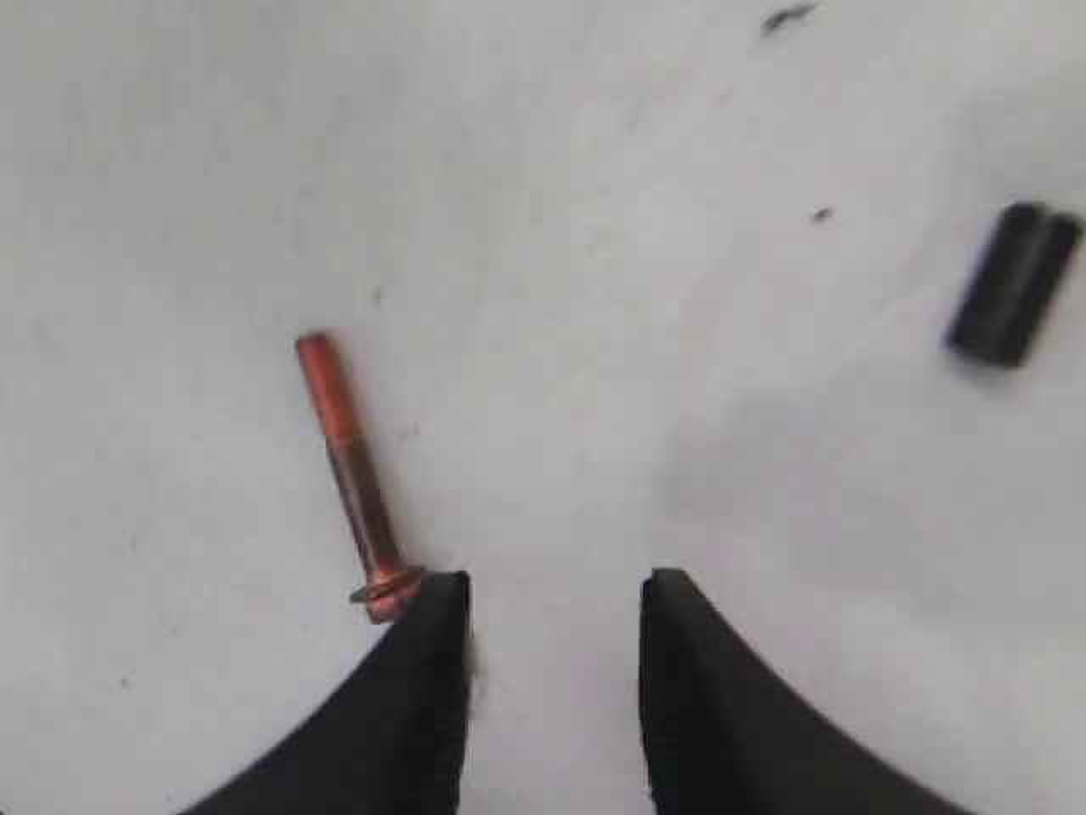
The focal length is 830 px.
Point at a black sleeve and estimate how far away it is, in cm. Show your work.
Position in the image: (1012, 279)
Opposite edges: (978, 363), (1050, 207)
Size in pixels = √((1050 − 978)² + (363 − 207)²) = 172 px
Real size ≈ 3.6 cm
Depth = focal length × real size / size in pixels = 830 × 3.6 / 172 = 17.4 cm
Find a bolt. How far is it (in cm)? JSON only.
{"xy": [355, 477], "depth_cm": 20.9}
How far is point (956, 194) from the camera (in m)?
0.19
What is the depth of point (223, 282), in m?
0.21
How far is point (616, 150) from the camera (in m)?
0.20
